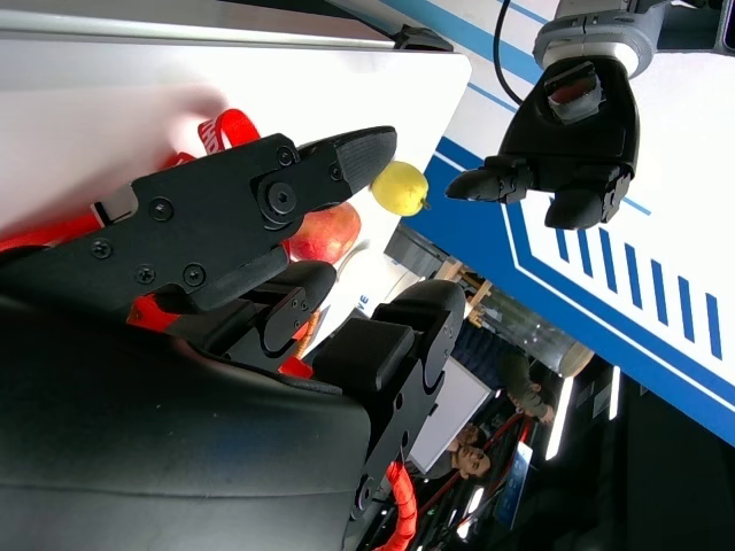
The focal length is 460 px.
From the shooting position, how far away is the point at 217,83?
0.772 ft

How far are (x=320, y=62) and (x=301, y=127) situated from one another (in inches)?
1.93

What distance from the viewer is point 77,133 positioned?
18.5 cm

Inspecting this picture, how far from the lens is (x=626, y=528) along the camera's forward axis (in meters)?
3.189

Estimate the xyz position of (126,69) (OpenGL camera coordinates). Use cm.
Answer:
(-10.2, 8.7, -18.7)

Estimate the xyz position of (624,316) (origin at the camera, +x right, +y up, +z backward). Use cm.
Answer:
(63.0, -9.3, -111.9)

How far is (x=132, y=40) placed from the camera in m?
0.188

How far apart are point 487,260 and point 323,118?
95.9 centimetres

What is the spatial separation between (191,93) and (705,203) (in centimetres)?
107.1

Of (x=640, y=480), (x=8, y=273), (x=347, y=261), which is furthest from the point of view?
(x=640, y=480)

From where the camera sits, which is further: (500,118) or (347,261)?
(500,118)

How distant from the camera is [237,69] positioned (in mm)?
242

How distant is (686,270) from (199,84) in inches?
44.51

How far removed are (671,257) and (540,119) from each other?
90.2 centimetres

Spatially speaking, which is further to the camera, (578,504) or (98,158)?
(578,504)

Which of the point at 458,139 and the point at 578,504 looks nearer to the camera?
the point at 458,139

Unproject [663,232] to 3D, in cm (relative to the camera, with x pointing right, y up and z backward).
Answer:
(65.6, 10.4, -100.6)

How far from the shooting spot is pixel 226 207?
79 mm

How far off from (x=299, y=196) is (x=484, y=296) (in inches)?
60.61

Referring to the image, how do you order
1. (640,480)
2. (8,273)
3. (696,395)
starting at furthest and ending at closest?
(640,480), (696,395), (8,273)

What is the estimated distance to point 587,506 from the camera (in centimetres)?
364.6

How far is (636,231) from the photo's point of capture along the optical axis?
3.382 feet

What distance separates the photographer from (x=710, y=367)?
1054 millimetres
